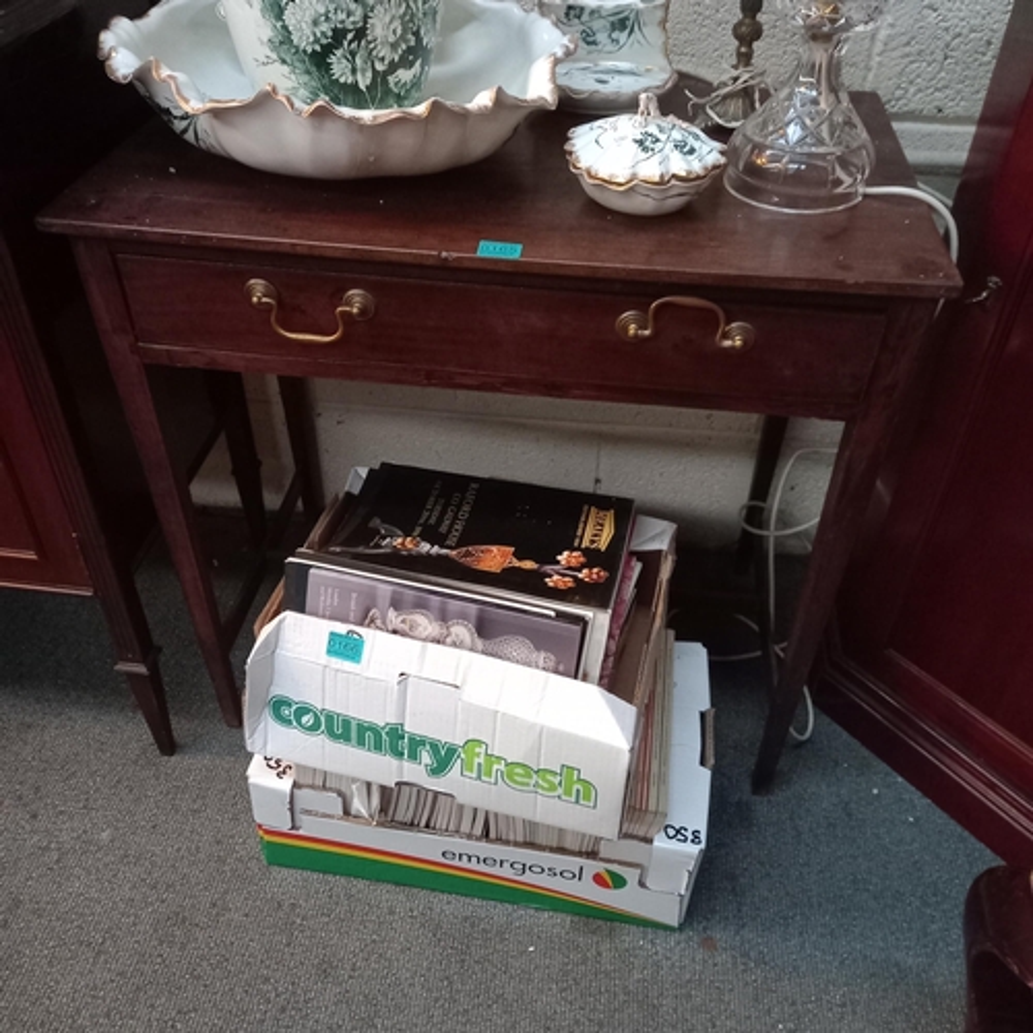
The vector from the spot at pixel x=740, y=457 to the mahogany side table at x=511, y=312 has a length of 2.2 feet.
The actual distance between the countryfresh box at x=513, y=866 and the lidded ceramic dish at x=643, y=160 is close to 2.2 feet.
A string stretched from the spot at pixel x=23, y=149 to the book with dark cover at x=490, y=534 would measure 1.8 feet.
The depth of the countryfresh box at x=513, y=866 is 4.7 feet.
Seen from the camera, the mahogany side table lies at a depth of 3.9 feet.
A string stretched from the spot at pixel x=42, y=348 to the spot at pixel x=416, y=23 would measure 1.4 feet.
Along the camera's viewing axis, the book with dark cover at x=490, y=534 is 4.8 feet out.
